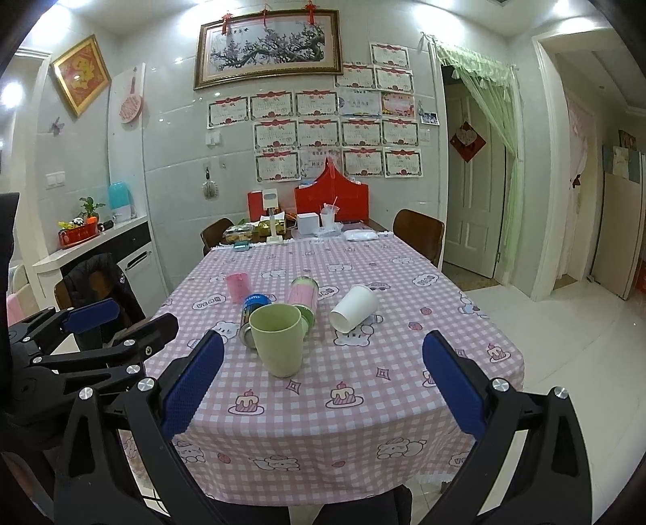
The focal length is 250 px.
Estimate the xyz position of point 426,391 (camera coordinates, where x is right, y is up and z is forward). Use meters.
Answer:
(0.159, -0.198, 0.322)

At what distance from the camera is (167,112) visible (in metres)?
1.228

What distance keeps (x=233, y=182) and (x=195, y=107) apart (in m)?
0.619

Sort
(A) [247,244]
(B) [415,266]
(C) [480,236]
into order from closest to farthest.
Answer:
(B) [415,266] → (A) [247,244] → (C) [480,236]

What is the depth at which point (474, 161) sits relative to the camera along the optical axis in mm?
2005

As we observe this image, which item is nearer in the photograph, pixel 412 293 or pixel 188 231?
pixel 412 293

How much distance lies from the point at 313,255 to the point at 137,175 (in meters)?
1.458

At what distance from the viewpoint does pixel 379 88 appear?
1.332m

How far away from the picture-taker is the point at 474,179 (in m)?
2.075

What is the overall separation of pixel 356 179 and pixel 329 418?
1477 millimetres

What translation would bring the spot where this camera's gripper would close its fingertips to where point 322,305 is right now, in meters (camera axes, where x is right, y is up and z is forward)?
(0.000, -0.065, 0.460)

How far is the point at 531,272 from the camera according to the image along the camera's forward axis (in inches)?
66.98

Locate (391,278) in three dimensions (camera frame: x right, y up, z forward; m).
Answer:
(0.201, -0.045, 0.706)

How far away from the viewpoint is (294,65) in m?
1.214

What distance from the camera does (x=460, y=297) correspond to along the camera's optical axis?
56.7 centimetres

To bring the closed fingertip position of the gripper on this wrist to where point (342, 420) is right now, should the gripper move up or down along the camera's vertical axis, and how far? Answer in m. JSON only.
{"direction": "down", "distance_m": 0.180}

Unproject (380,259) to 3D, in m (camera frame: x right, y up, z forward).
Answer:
(0.201, 0.011, 0.847)

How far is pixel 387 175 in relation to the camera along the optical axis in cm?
155.7

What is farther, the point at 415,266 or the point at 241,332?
the point at 415,266

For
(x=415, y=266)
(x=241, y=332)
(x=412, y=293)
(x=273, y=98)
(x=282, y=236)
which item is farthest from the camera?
(x=273, y=98)

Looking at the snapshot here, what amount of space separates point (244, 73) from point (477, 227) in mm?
2468

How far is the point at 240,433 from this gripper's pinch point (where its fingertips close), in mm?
274

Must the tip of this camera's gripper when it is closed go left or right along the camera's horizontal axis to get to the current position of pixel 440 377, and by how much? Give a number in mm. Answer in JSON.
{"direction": "right", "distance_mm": 49}

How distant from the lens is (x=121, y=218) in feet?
4.175

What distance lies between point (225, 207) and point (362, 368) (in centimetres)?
143.3

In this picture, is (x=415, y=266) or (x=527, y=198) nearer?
(x=415, y=266)

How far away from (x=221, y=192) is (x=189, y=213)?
0.893 ft
